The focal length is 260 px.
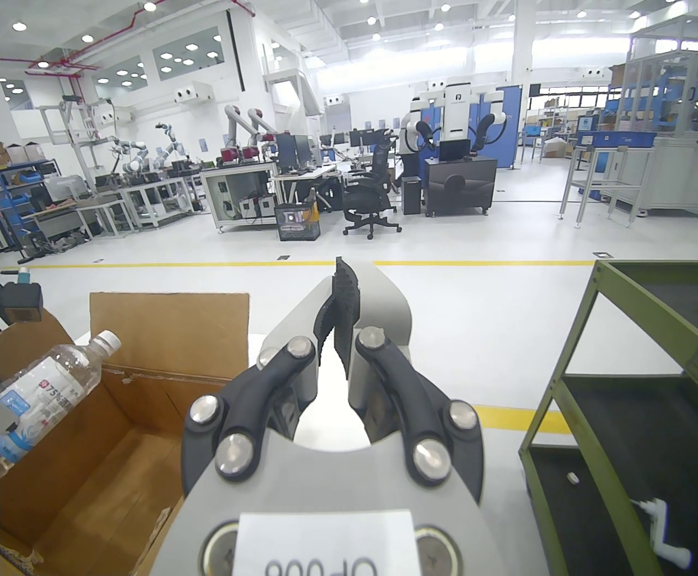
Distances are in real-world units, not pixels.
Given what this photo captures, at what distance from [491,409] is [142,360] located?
1.222 m

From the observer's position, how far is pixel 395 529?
45 millimetres

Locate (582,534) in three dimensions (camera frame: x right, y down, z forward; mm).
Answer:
(633, 672, 581)

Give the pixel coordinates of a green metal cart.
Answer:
[627, 381]

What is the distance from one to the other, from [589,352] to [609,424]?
3.194ft

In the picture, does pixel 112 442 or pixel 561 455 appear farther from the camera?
pixel 561 455

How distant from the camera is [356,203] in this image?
286.9 centimetres

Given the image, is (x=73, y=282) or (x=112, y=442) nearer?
(x=112, y=442)

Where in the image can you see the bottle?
(44,393)

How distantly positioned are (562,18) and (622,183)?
16.484ft

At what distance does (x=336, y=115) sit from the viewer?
20.371ft

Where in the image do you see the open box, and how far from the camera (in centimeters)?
(168, 321), 37.8 centimeters

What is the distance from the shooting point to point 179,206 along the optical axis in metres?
4.572

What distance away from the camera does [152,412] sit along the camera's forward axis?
42.3 cm

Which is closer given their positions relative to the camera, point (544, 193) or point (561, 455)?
point (561, 455)

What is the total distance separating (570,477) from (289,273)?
7.045 ft

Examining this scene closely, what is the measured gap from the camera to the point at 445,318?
160.5 centimetres

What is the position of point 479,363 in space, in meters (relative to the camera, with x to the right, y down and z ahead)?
(0.686, 0.425, 1.281)

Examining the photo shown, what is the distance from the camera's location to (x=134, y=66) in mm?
5212

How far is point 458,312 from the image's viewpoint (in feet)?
5.372
